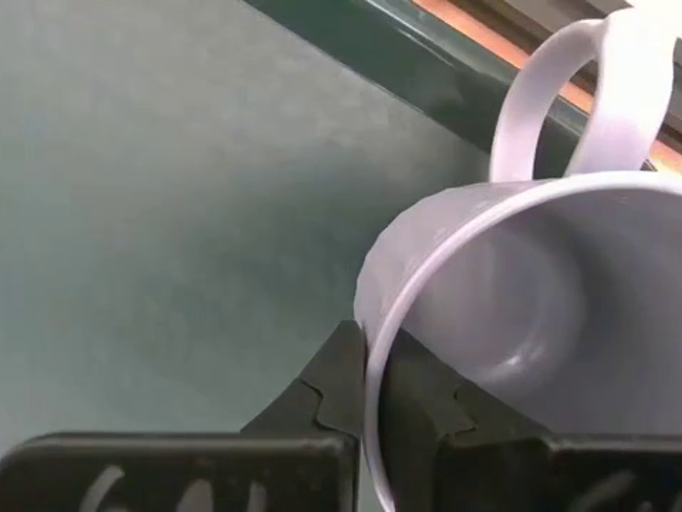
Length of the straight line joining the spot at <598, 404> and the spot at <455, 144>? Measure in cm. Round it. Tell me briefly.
Looks like 9cm.
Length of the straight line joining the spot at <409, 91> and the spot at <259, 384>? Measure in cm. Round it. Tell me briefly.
Looks like 12cm.
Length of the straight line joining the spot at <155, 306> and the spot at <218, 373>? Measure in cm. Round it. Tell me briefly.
Looks like 4cm.
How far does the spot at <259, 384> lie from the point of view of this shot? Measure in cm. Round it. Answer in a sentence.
It's roughly 18cm from the lens.
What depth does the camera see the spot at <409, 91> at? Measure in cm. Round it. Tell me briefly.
Somewhere near 16cm.
